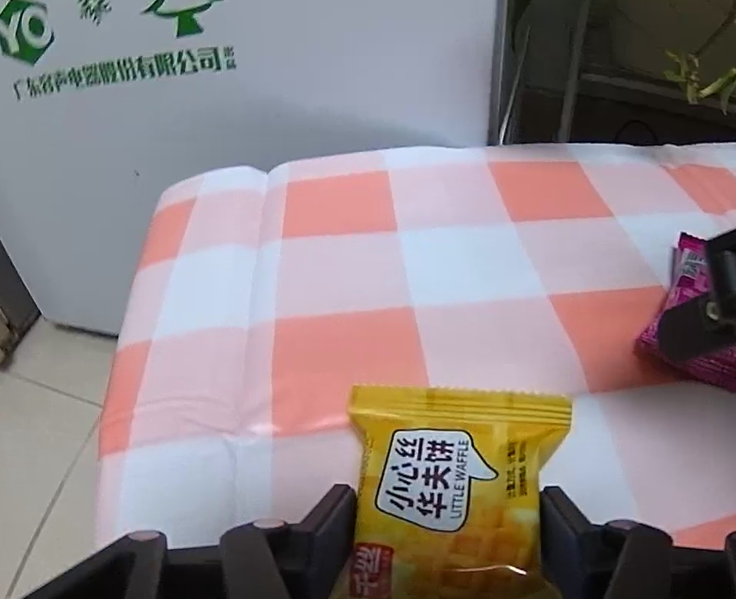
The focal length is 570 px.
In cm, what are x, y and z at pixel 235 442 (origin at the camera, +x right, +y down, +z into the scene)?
(-4.5, 4.6, 18.3)

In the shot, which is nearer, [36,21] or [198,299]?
[198,299]

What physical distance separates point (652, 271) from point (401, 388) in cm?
13.7

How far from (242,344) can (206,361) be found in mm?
15

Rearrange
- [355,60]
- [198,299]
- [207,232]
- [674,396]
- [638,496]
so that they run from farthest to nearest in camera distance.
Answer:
1. [355,60]
2. [207,232]
3. [198,299]
4. [674,396]
5. [638,496]

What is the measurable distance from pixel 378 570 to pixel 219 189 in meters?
0.239

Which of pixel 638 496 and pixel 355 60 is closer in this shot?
pixel 638 496

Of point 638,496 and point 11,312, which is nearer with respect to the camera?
point 638,496

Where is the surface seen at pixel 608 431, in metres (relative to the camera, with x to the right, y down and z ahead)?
(0.079, 0.043, 0.172)

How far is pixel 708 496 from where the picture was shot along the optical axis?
149 millimetres

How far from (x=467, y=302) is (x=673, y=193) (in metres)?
0.155

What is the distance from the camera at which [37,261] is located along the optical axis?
546 mm

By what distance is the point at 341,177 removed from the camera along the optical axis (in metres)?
0.307

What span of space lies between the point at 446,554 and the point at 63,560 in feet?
1.557

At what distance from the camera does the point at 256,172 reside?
1.057 feet

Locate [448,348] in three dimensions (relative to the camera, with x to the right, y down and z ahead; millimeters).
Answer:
(29, 18, 206)

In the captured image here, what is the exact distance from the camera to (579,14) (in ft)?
1.498

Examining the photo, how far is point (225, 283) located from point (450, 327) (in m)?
0.101

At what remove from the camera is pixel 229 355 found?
214mm

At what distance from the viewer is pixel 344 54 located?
1.012 feet

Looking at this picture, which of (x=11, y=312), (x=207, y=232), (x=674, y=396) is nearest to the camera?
(x=674, y=396)

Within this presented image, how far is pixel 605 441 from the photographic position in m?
0.170

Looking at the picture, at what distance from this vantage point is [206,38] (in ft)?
1.048
